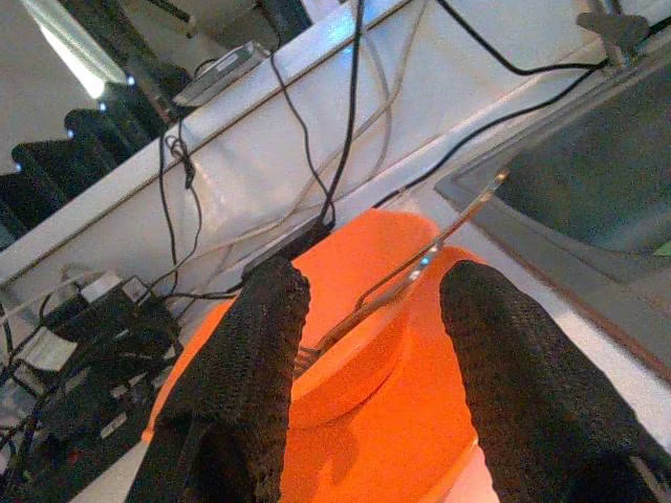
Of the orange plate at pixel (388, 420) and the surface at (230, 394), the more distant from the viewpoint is the orange plate at pixel (388, 420).
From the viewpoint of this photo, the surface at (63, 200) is 0.613 m away.
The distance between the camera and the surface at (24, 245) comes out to 0.610 m.
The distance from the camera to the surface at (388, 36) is 0.515 m.
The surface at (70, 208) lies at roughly 0.589 m from the camera.
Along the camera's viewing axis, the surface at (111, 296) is 0.545 m out.
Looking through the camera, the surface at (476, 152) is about 0.533 m away.
